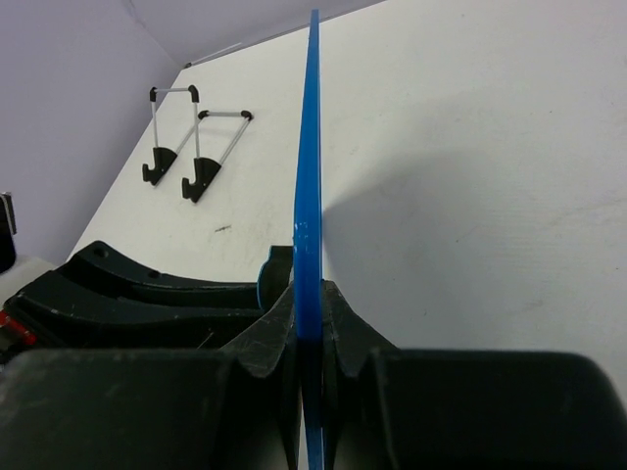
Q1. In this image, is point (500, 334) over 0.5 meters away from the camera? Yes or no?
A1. no

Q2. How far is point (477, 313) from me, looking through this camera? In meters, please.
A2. Its depth is about 0.293 meters.

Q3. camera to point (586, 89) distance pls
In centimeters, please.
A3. Roughly 33.9 centimeters from the viewpoint.

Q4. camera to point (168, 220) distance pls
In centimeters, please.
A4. About 60.7 centimeters.

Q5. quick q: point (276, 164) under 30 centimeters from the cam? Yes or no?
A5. no

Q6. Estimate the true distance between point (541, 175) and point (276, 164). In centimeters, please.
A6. ~32.0 centimeters

